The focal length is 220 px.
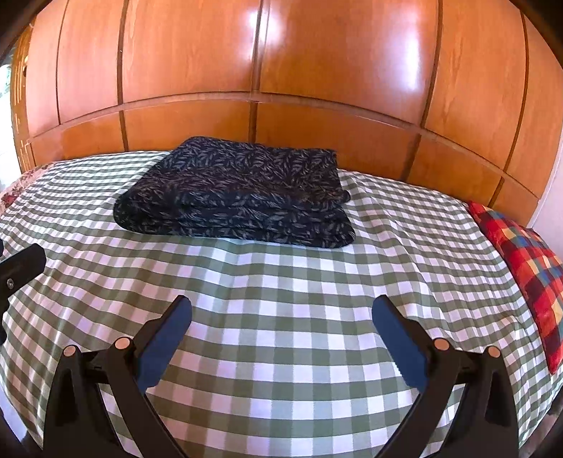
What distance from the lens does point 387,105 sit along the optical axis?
0.394 meters

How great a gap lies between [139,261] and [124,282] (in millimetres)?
30

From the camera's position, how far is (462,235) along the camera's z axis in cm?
32.2

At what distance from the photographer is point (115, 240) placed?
220 millimetres

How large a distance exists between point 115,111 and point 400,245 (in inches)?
28.97

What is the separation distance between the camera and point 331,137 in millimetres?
459

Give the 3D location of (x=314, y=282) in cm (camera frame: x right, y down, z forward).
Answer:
(3.2, 5.1, 20.7)

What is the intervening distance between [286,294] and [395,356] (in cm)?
12.8

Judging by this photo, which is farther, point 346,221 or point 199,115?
point 199,115

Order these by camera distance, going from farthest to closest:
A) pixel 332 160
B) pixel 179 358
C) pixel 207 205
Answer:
pixel 332 160 > pixel 207 205 > pixel 179 358

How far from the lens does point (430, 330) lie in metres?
0.164

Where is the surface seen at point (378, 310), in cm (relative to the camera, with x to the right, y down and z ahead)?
(4.9, 4.1, 9.8)

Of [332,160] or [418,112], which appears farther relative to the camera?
[418,112]

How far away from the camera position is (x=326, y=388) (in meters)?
0.126

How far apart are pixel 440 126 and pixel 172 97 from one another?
0.655 meters

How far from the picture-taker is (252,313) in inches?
6.89

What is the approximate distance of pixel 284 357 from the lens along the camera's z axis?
0.475 ft
